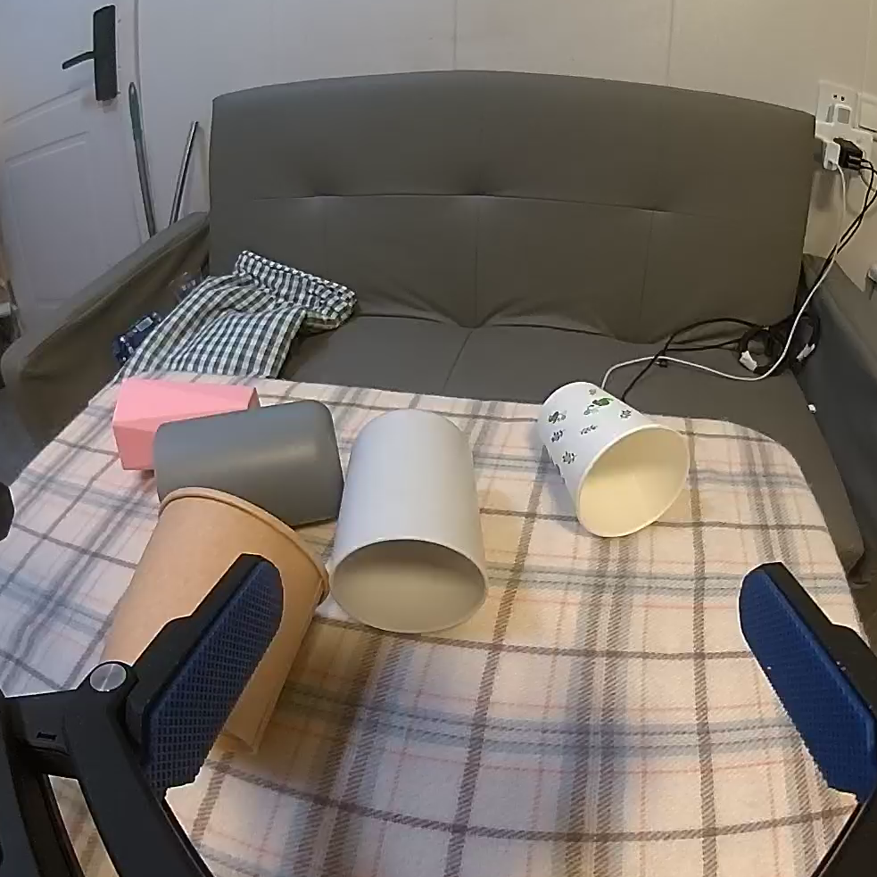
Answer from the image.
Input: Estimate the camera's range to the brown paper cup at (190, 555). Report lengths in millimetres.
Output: 179mm.
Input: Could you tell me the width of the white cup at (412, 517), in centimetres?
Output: 6.5cm.
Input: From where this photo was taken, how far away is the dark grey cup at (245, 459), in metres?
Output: 0.261m.
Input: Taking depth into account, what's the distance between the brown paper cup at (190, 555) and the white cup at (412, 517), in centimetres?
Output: 9.4cm.
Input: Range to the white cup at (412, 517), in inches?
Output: 8.8in.
